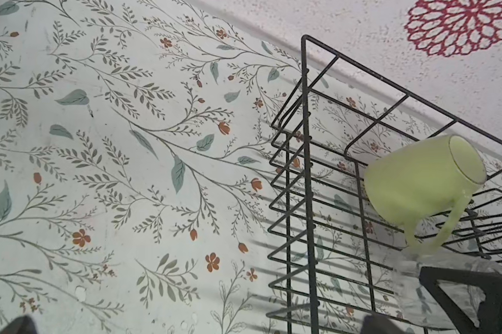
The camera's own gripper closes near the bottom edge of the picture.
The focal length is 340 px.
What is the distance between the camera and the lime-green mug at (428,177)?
around 38 cm
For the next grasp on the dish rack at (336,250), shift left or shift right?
right
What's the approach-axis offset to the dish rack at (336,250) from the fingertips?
around 23 cm
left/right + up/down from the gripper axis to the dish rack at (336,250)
right by 14 cm, down by 19 cm
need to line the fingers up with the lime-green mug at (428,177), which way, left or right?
right
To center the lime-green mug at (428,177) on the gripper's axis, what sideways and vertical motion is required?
right by 24 cm, down by 12 cm
